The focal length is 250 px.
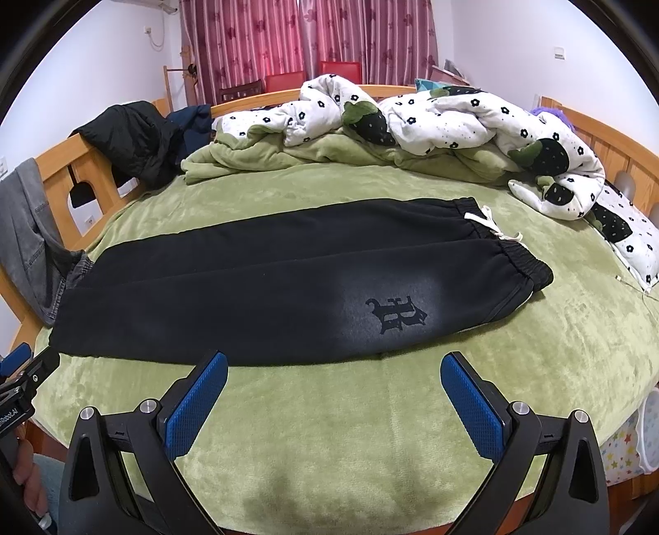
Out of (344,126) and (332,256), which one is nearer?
(332,256)

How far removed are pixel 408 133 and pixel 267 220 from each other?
45.6 centimetres

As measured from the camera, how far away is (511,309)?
281 millimetres

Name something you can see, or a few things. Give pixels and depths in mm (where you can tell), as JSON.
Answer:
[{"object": "white drawstring", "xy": [490, 224], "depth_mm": 390}, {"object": "dark logo", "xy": [395, 315], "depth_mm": 298}, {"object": "charging cable", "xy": [634, 284]}]

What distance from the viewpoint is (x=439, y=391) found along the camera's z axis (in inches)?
9.41

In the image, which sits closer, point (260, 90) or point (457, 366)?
point (457, 366)

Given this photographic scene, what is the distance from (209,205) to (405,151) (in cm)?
58.2

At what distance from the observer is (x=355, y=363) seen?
0.27 metres

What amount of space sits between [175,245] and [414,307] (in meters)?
0.48

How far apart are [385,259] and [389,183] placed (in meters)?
0.36

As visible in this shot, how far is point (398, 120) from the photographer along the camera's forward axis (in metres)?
0.62

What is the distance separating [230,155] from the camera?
2.406 ft

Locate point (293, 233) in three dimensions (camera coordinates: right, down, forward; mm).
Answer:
(-74, -85, 457)

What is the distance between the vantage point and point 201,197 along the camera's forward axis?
2.200 feet

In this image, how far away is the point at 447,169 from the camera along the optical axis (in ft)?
2.13

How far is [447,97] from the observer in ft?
1.77

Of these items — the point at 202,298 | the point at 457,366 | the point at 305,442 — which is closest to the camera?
the point at 457,366

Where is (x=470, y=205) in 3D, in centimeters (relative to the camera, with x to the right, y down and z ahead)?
(27.6, -15.2, 44.4)
